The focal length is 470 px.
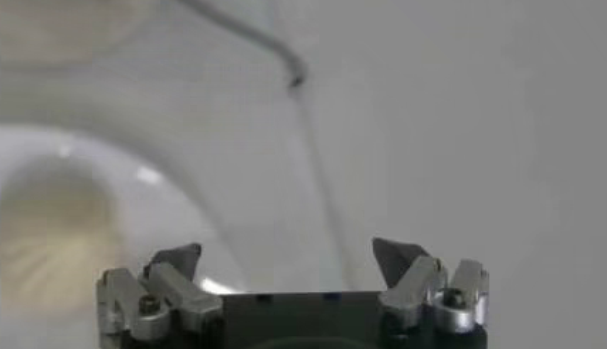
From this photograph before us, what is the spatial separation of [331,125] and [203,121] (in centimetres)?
15.9

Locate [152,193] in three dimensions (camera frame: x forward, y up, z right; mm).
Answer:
(354, -15, -116)

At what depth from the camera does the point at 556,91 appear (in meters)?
0.415

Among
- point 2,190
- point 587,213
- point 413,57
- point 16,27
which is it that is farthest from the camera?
point 413,57

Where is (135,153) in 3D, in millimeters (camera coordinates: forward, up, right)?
(347, 16, -128)

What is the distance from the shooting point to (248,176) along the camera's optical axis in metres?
0.456

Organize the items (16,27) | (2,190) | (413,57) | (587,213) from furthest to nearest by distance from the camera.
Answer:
(413,57), (587,213), (16,27), (2,190)

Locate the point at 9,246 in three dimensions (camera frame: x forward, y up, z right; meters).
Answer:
(0.283, -0.045, -0.184)

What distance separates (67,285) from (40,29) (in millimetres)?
196

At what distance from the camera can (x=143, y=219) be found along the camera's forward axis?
350 millimetres

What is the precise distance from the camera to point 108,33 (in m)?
0.391

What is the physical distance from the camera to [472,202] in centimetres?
45.4

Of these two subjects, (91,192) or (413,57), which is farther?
(413,57)

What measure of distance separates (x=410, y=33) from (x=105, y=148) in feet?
1.066

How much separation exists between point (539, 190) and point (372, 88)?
191mm

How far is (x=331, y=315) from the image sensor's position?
161 millimetres

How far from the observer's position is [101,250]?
0.324 m

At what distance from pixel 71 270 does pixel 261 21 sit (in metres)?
0.359

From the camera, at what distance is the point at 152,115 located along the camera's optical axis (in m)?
0.398

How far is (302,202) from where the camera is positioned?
0.500 metres

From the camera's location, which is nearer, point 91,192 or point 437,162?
point 91,192

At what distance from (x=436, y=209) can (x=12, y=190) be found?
1.207 ft

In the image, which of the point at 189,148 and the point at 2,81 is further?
the point at 189,148
